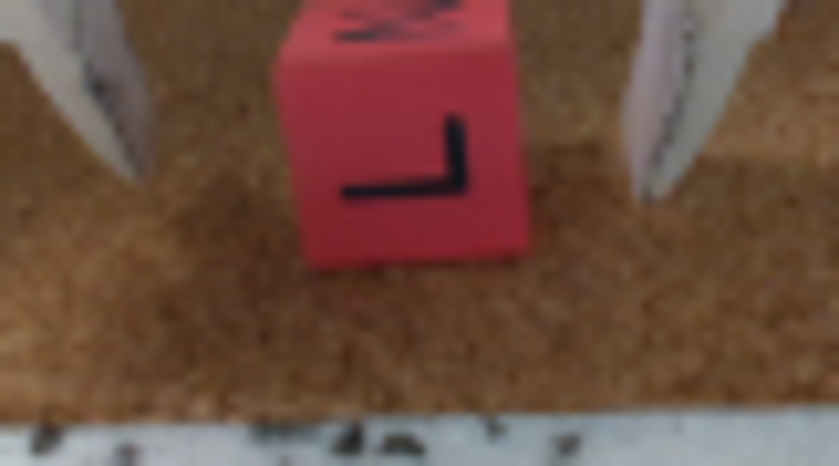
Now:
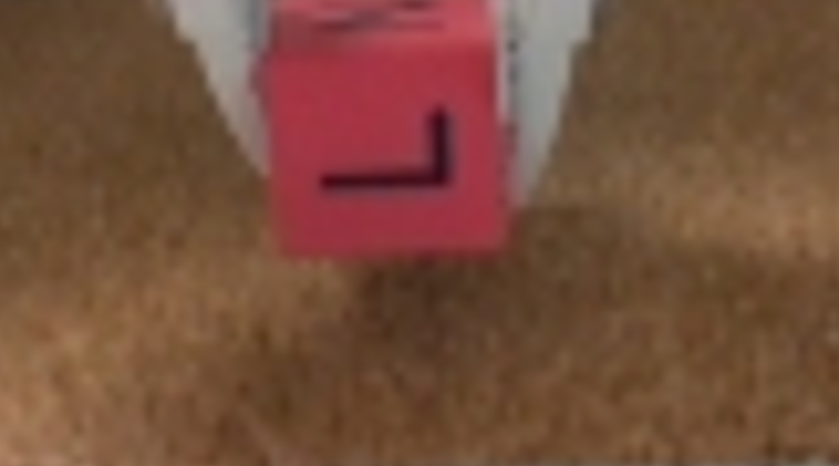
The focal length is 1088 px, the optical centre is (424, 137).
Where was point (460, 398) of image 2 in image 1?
[600, 328]
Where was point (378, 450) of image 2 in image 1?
[517, 380]
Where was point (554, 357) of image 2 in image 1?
[697, 285]
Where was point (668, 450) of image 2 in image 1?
[838, 381]
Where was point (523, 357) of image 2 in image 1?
[662, 286]
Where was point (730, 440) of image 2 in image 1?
out of view
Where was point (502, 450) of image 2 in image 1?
[654, 380]
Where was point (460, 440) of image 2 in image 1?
[606, 370]
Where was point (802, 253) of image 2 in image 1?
out of view
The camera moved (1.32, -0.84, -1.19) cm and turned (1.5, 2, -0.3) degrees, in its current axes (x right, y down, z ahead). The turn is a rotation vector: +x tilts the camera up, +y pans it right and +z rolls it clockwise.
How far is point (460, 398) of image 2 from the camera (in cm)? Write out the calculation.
Match in image 1: (600, 328)
Lens distortion: small
Without the rotation = (600, 328) rotated by (-1.5, -2, 0.3) degrees = (561, 357)
Shift in x = 561 - 460 = 101 px
Pixels from centre = 561 - 424 = 137 px
Depth = (focal length * move right - pixels from centre * move ahead) / shift = (1088 * 1.32 - 137 * (-1.19)) / 101 = (1436.16 - (-163.03)) / 101 = 1599.19 / 101 = 15.8 cm
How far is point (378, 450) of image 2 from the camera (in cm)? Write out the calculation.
Match in image 1: (517, 380)
Lens distortion: small
Without the rotation = (517, 380) rotated by (-1.5, -2, 0.3) degrees = (478, 410)
Shift in x = 478 - 378 = 100 px
Pixels from centre = 478 - 424 = 54 px
Depth = (focal length * move right - pixels from centre * move ahead) / shift = (1088 * 1.32 - 54 * (-1.19)) / 100 = (1436.16 - (-64.26)) / 100 = 1500.42 / 100 = 15.0 cm
